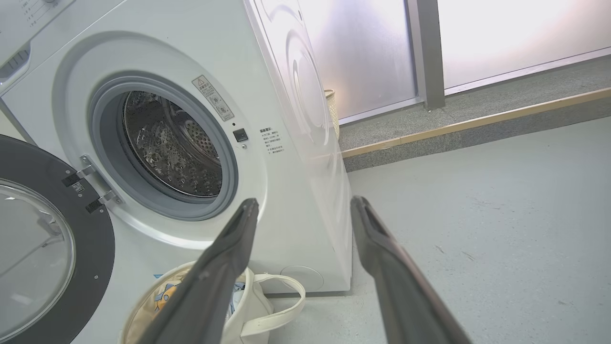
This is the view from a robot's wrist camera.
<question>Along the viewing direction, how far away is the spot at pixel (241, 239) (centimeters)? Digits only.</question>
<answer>8.2</answer>
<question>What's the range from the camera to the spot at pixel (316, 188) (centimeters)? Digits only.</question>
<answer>46.7</answer>
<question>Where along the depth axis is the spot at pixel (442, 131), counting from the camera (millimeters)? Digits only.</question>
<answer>1003</answer>
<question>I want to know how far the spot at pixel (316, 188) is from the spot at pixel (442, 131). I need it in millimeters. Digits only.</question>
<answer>816</answer>
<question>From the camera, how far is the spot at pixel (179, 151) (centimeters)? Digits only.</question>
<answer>74.2</answer>
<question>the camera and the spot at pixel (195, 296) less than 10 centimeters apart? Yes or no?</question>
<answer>Yes</answer>
